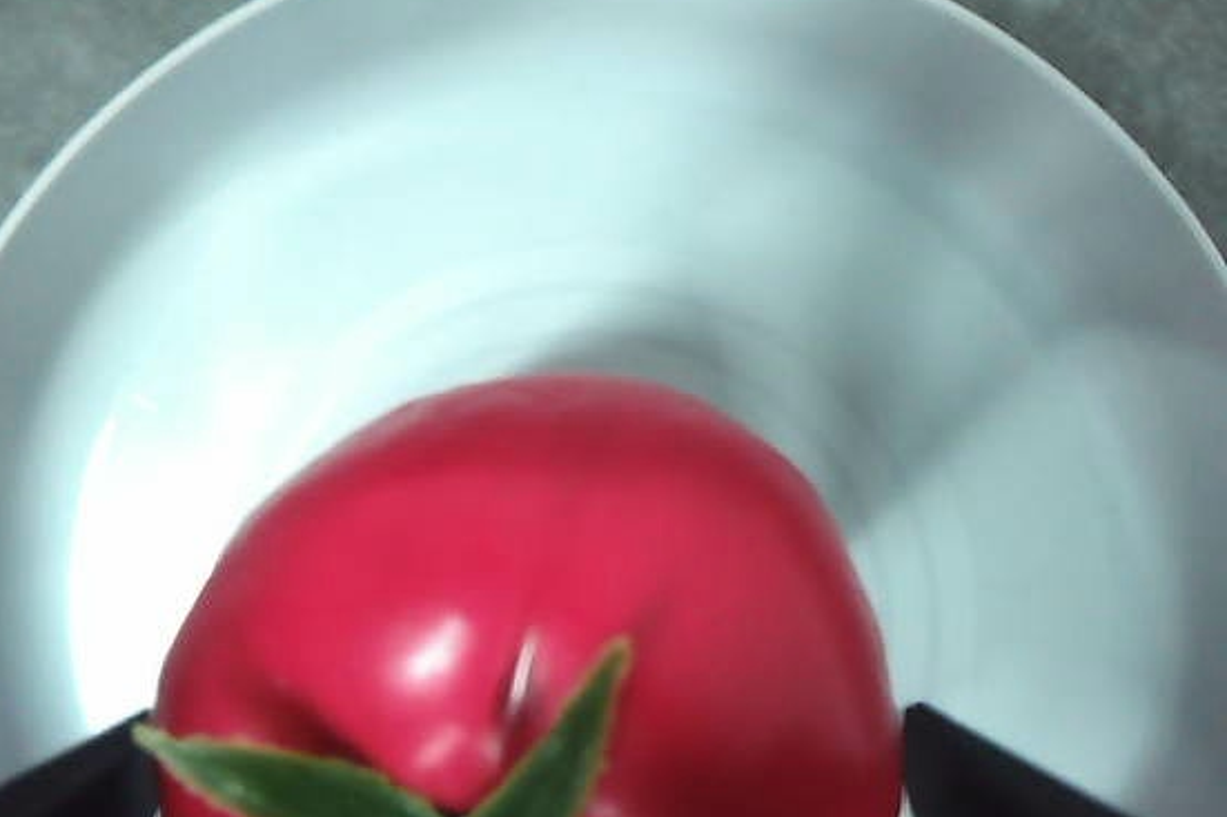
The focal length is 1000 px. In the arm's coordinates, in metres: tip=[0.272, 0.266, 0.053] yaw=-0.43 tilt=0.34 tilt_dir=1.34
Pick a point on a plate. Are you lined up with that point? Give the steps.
Plate: pixel (361, 210)
Going straight down, the gripper lands at: (540, 739)
Error right in the picture: about -0.027 m
Error up in the picture: about 0.069 m
Picture right, in the arm's axes = (cos(yaw), sin(yaw)) = (cos(-0.43), sin(-0.43)) = (0.909, -0.417)
Picture up, in the arm's axes = (-sin(yaw), cos(yaw)) = (0.417, 0.909)
Move = error right * picture right + error up * picture up = -0.027 * (0.909, -0.417) + 0.069 * (0.417, 0.909) = (0.004, 0.074) m
Goal = tip + move = (0.272, 0.266) + (0.004, 0.074) = (0.276, 0.340) m
Distance to move = sqrt(0.004^2 + 0.074^2) = 0.074 m
Lined up (within 0.02 m)? 0.074 >= 0.02, so no
